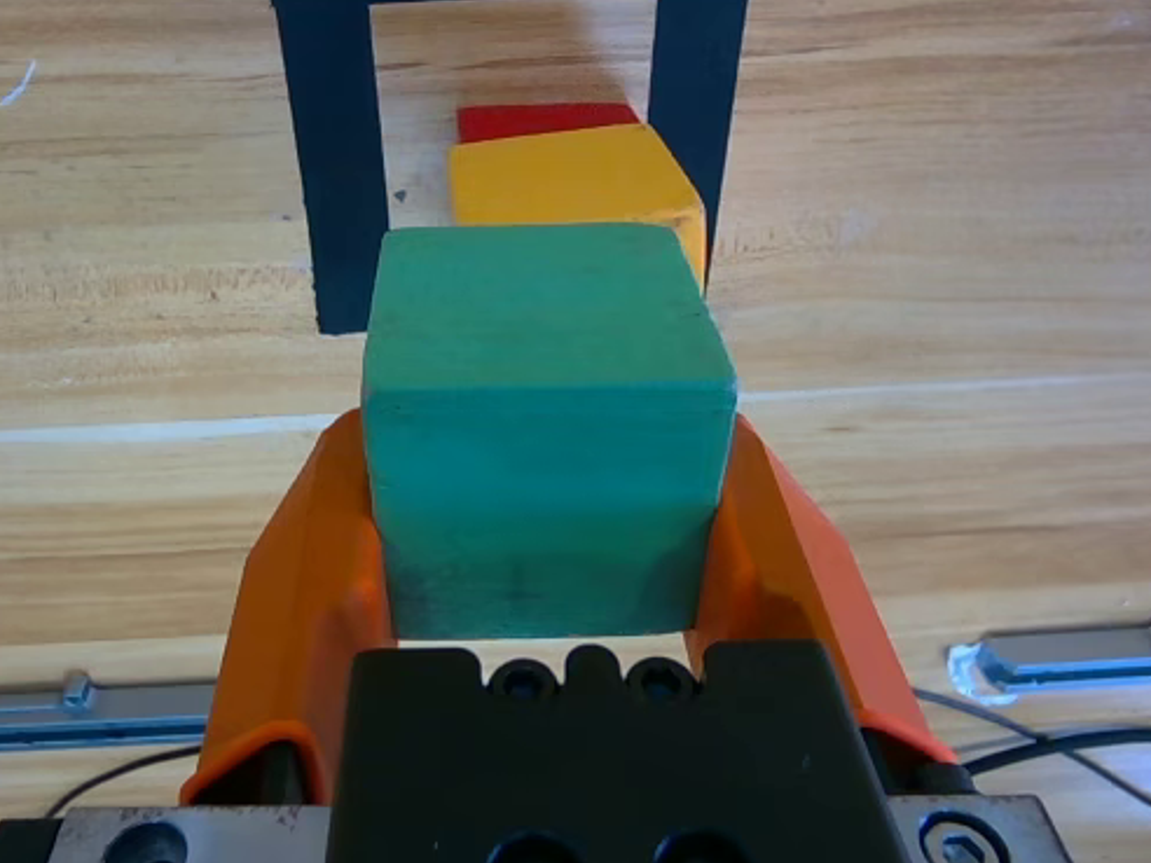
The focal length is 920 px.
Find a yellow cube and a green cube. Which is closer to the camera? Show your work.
Yellow cube: at (569, 181), depth ≈ 15.5 cm
Green cube: at (543, 419), depth ≈ 10.0 cm
Depths: 10.0 < 15.5
Answer: green cube
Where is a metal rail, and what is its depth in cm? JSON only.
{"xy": [1086, 658], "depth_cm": 32.2}
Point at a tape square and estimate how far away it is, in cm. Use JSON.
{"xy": [335, 97], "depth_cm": 20.7}
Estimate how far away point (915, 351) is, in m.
0.26
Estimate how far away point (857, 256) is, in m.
0.24
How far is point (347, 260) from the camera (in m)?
0.23
